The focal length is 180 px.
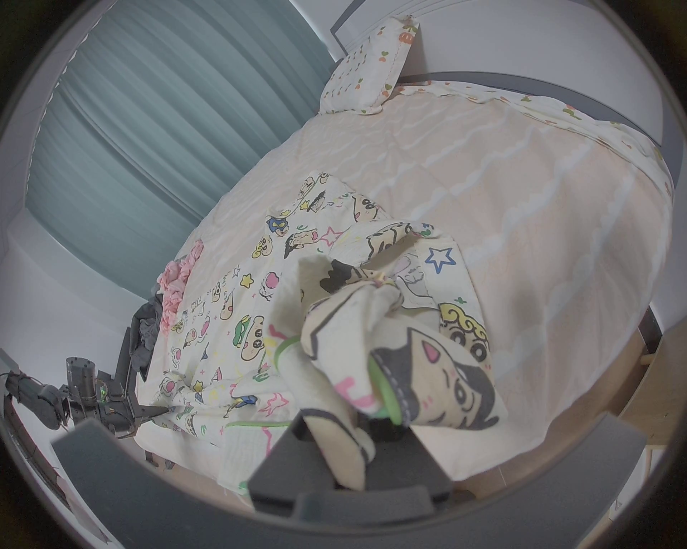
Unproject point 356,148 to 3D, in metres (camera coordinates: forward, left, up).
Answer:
(0.340, -0.027, 0.262)

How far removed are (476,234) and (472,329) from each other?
8.7 cm

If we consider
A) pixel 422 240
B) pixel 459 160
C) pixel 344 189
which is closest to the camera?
pixel 422 240

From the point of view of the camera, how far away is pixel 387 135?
1.039 ft

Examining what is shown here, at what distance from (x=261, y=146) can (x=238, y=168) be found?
257 mm

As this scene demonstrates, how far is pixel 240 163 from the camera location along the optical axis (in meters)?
1.214

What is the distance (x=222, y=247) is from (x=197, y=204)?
1.338 meters

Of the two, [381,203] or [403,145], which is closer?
[381,203]

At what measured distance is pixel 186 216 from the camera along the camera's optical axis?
1.316 meters

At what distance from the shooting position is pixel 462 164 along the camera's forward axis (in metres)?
0.186

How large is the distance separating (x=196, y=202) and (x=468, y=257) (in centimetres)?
188.8

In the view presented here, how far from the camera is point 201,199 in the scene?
4.203 feet

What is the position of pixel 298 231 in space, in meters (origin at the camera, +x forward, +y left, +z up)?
(0.263, 0.065, 0.063)

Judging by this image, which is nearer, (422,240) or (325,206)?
(422,240)

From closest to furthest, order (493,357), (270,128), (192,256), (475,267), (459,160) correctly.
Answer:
(493,357) → (475,267) → (459,160) → (192,256) → (270,128)

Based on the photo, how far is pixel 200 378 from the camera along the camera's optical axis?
0.235 meters

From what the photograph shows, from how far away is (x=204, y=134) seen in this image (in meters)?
0.959

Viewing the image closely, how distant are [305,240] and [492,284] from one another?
0.210 m

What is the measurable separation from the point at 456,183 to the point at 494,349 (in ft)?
0.578

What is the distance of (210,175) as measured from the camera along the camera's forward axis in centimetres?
118.2

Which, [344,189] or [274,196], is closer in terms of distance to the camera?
[344,189]

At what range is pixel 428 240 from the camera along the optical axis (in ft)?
0.489

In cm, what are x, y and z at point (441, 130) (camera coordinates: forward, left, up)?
(24.4, -16.9, 24.7)
